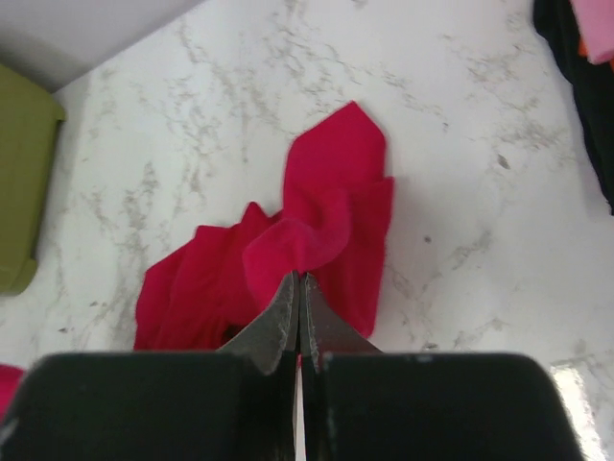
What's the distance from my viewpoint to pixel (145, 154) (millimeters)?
Estimated at 493 mm.
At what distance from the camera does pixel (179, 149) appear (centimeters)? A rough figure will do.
46 cm.
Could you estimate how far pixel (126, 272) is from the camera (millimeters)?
The depth is 455 mm.
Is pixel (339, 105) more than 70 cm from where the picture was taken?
no
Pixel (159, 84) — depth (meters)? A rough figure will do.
I'd say 0.52 m.
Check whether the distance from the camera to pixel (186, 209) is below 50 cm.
yes
